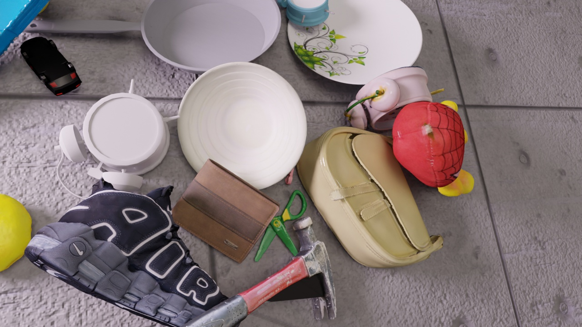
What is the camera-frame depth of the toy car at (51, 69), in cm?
55.5
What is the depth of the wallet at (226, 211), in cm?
56.4
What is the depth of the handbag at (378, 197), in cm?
62.9
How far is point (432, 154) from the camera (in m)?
0.587
